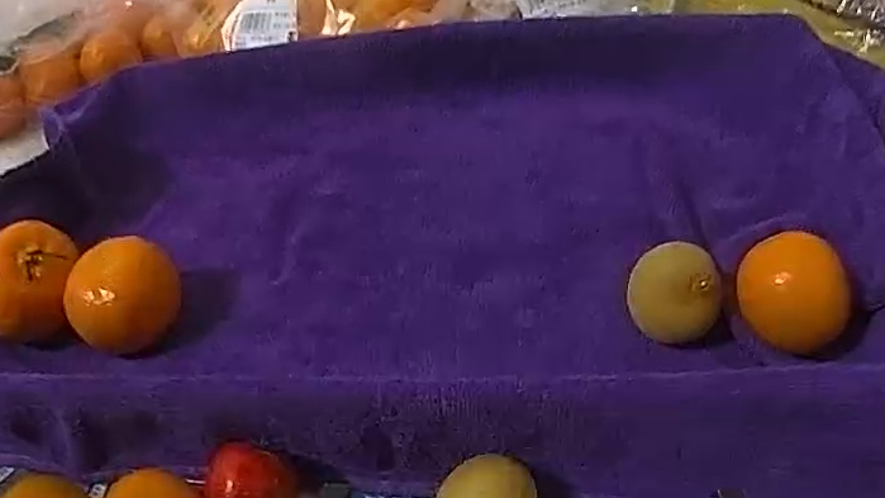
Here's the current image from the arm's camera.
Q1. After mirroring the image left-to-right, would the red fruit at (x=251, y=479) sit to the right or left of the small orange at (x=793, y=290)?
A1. right

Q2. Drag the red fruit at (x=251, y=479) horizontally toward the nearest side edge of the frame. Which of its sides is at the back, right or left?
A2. right

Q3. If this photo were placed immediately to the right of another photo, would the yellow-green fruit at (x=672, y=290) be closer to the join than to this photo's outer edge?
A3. no

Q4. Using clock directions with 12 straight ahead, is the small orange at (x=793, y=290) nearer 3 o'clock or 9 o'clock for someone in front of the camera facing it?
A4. 9 o'clock

